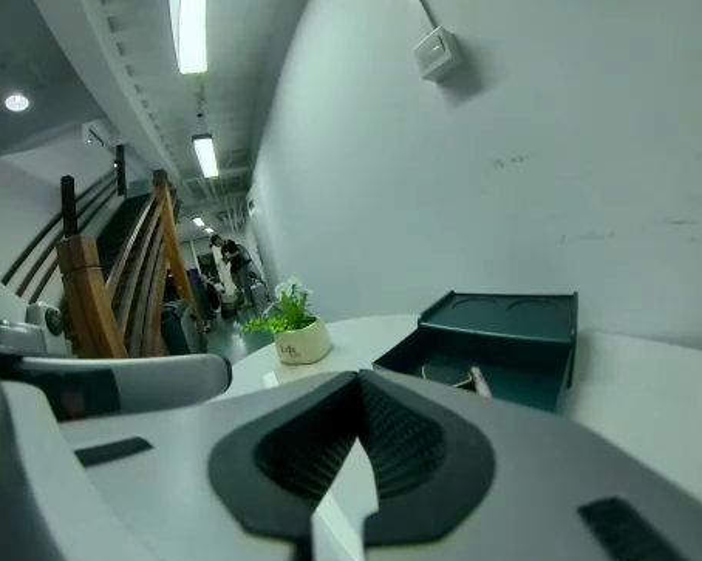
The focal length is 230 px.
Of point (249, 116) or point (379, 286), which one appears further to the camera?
point (249, 116)

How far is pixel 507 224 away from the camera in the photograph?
0.384m

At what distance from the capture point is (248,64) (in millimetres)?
1358

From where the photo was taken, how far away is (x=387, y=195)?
0.663 meters

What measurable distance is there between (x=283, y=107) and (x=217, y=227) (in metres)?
3.126

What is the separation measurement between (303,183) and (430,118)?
0.918 meters

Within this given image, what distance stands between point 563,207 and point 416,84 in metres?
0.425

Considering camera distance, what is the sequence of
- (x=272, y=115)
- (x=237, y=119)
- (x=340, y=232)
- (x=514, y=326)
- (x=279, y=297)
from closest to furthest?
(x=514, y=326) → (x=279, y=297) → (x=340, y=232) → (x=272, y=115) → (x=237, y=119)

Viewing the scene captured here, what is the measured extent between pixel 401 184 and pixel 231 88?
218.1 centimetres

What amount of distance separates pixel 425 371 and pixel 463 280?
0.278 m

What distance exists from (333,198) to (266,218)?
71.82 inches

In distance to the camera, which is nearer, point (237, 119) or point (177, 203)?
point (237, 119)

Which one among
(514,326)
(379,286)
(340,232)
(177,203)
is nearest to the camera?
(514,326)

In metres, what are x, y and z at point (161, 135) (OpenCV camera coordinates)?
(-2.116, -1.546, 1.861)

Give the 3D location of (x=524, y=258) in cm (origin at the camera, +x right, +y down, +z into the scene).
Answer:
(32.6, -3.5, 37.4)

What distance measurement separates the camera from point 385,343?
1.620 feet

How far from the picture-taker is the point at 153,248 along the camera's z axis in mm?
1911

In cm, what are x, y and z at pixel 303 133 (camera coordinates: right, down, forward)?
(-24.9, -75.2, 104.9)

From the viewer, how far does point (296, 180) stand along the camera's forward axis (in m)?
1.327

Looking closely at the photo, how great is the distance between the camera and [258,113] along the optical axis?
181.7 centimetres

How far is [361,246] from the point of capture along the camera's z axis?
0.882 metres

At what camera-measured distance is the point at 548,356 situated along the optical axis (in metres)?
0.244

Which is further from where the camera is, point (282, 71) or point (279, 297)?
point (282, 71)
